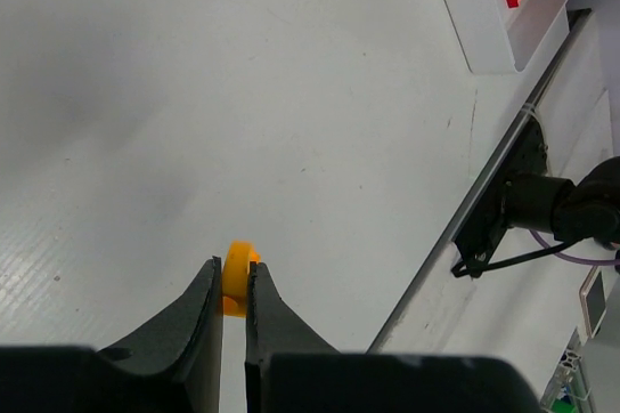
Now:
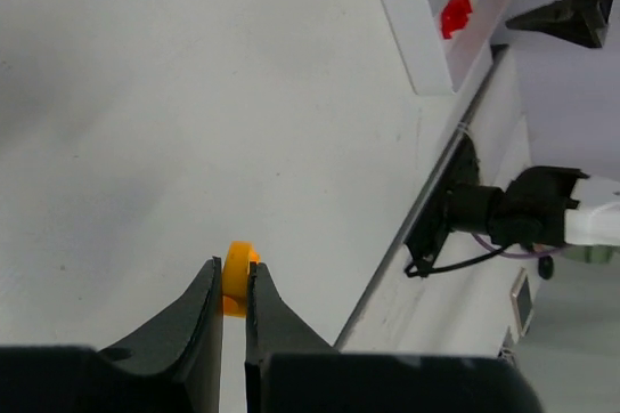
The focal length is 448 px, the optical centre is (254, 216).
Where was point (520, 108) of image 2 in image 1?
[601, 85]
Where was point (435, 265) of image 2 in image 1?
[490, 262]
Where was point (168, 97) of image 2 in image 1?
[173, 88]
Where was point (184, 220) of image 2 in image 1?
[193, 222]
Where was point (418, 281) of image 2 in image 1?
[468, 281]
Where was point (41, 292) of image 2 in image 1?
[34, 302]
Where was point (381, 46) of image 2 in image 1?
[430, 19]
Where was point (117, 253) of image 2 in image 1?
[118, 260]
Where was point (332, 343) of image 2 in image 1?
[365, 349]
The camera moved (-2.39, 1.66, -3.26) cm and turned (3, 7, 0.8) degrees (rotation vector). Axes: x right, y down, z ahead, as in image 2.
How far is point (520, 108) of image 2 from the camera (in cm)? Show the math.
Same point in image 1: (601, 85)
Lens distortion: small
Without the rotation = (601, 85) rotated by (-3, -7, -0.8) degrees = (515, 115)
Parallax in y = 115 - 108 = 7 px, too small to triangulate
Estimated depth ≈ 73.3 cm
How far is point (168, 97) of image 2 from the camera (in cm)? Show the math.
Same point in image 1: (173, 88)
Lens distortion: small
Without the rotation = (173, 88) rotated by (-3, -7, -0.8) degrees = (115, 111)
Parallax in x = 115 - 168 = -53 px
Pixels from centre = 115 - 254 = -139 px
Depth = (focal length * move right - pixels from centre * move ahead) / parallax = (448 * (-2.39) - (-139) * (-3.26)) / (-53) = (-1070.72 - 453.14) / (-53) = -1523.86 / (-53) = 28.8 cm
